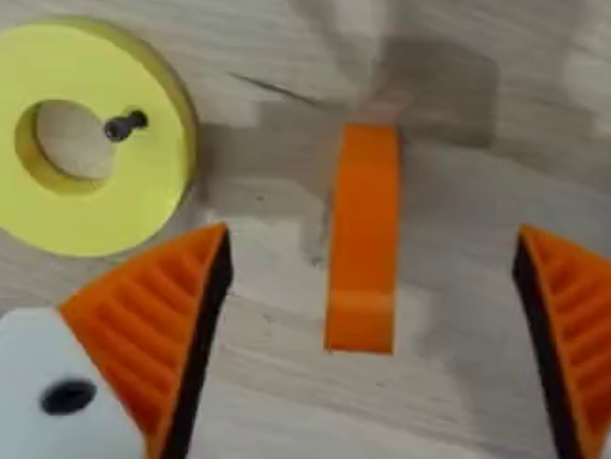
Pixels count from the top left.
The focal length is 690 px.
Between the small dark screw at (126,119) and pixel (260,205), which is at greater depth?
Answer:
Pixel (260,205)
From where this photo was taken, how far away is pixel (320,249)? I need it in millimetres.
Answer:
280 mm
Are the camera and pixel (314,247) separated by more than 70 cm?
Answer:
Nope
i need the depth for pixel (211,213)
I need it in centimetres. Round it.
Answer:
28 cm
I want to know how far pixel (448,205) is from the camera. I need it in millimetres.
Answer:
266 mm
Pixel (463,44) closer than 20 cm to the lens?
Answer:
Nope
